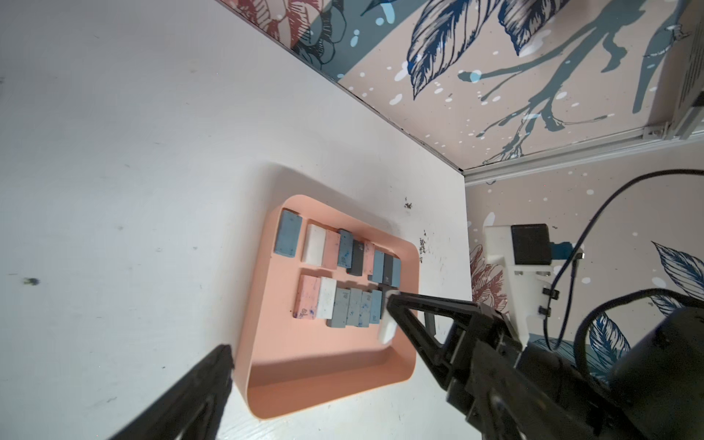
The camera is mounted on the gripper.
### If the hand keeps moving straight where it points, how far until the fingertips are level with the speckled blue eraser near [289, 222] in inches? Round it. Leave out the unit.
7

### I need the approach-axis distance from the fingertips to the speckled pink eraser near [309, 285]. Answer in inches. Round it. Leave out the unit.
6

### Determine whether the speckled pink eraser near [309, 285] is positioned to the right of the gripper in the frame.
No.

### In the wrist view, how should the gripper be shifted to sit in line with the salmon-pink storage box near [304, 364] in inches? Round it. Leave out the unit. Positive means right and down.
[-2, 7]

